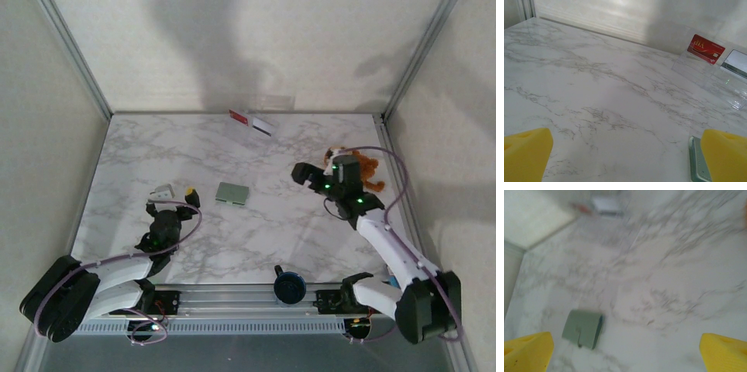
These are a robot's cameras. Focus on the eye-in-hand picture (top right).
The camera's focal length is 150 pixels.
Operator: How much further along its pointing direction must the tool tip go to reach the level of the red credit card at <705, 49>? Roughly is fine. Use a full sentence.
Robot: To be level with the red credit card at <705, 49>, the gripper must still advance 34 cm.
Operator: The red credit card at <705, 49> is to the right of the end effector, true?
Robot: yep
